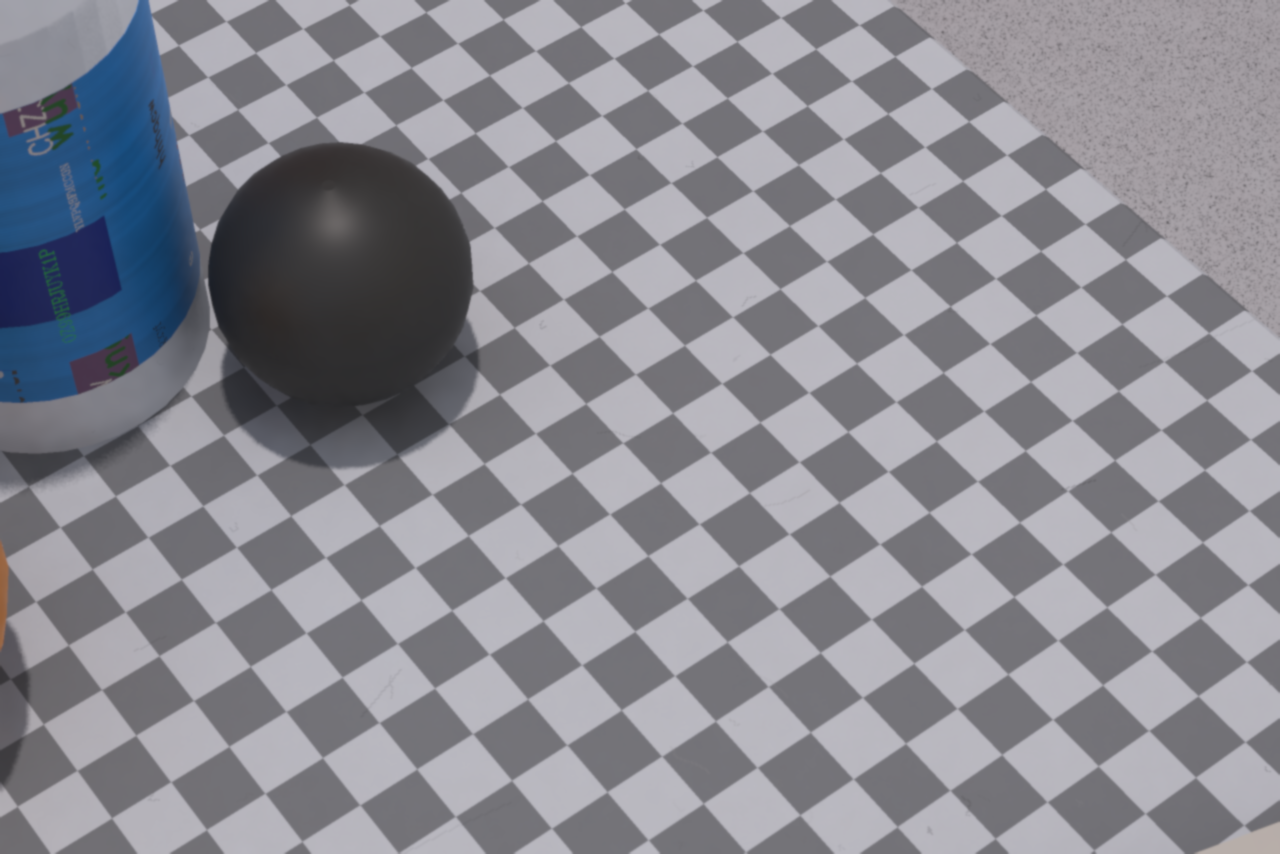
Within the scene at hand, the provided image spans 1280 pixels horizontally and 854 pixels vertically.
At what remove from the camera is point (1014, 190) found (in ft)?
1.827

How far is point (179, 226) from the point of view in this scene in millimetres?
507

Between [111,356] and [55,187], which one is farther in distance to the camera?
[111,356]

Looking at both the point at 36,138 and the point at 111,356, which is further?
the point at 111,356

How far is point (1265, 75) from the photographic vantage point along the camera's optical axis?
167.1cm

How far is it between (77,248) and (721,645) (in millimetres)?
129

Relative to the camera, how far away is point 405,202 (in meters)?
0.498

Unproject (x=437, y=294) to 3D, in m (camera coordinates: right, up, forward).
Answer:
(-0.035, 0.023, 0.499)

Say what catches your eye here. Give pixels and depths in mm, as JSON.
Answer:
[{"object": "ball", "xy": [340, 274], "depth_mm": 490}]

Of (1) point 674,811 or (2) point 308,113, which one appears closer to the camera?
(1) point 674,811

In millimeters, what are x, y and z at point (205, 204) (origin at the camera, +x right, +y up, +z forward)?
(-85, 43, 557)

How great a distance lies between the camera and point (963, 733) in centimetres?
48.2

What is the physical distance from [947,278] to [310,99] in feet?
0.438

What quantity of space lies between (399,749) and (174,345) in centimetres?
9.1

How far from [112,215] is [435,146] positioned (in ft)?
0.321

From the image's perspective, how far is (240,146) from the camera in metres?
0.566

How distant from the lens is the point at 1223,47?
5.529 feet

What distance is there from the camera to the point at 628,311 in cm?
53.9
